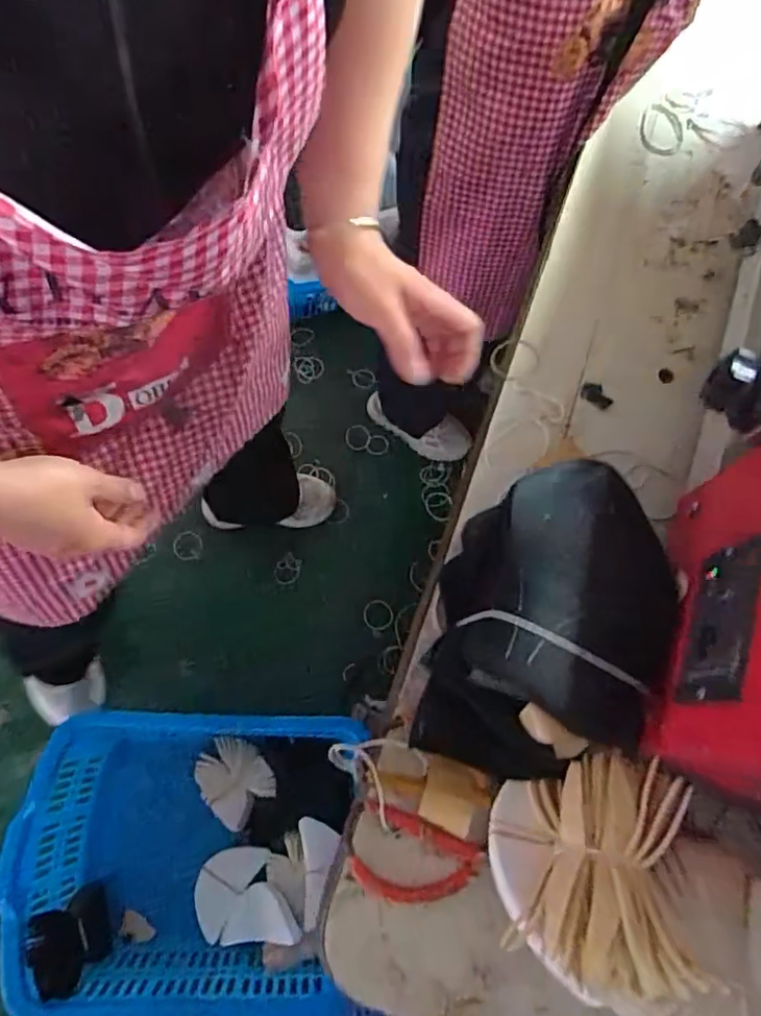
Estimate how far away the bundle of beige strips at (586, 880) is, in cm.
36.6
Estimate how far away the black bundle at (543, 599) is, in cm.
42.0
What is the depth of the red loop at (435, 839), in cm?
41.1
